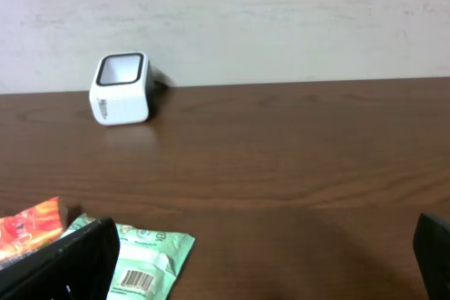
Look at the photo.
Decreasing the gripper's distance from the teal packet at x=154, y=250 requires a lateral move to the left.
Compared with the jaws, the orange packet at x=12, y=235 is further to the left in the image.
The depth of the white barcode scanner relative to the orange packet at x=12, y=235, from the camera's perspective: farther.
Judged by distance to the camera, the white barcode scanner versus the teal packet at x=154, y=250 is farther.
The white barcode scanner is the target; the vertical direction the teal packet at x=154, y=250 needs to travel in the image is up.
Toward the white barcode scanner, the orange packet at x=12, y=235 must move in the image in this vertical direction: up.
Direction to move the gripper sideways, away from the white barcode scanner: right.
